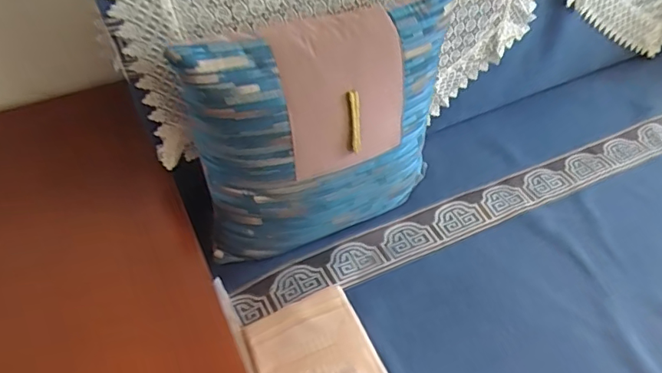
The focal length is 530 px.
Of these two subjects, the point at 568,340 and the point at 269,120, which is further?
the point at 568,340

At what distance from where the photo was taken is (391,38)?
27.86 inches

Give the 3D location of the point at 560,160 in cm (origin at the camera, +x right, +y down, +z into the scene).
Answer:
(46.4, -5.4, 105.1)

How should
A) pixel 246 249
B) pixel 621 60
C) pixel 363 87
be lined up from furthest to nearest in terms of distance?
pixel 621 60 > pixel 246 249 > pixel 363 87

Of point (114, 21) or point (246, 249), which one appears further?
point (246, 249)

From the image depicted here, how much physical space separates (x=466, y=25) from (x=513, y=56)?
0.263 m

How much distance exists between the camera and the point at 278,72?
680 millimetres

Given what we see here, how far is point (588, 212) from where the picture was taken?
92.6 cm

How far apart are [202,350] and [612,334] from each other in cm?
61.9

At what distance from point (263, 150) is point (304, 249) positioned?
245 millimetres

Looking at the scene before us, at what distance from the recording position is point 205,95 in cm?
65.7

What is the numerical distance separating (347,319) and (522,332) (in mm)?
264

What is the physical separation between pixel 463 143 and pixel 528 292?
0.372 m

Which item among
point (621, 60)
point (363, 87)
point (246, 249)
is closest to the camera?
point (363, 87)

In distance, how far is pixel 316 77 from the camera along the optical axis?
69.9 cm

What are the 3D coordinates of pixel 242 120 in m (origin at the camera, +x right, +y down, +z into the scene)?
(-0.116, -0.086, 0.690)

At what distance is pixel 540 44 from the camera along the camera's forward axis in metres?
1.158

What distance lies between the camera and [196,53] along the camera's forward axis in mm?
638

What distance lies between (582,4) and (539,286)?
609 millimetres

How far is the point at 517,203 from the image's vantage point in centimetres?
96.7

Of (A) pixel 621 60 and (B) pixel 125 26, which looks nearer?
(B) pixel 125 26

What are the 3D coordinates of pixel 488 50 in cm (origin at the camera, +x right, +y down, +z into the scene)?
(30.7, -26.6, 101.5)

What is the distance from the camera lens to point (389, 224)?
931mm
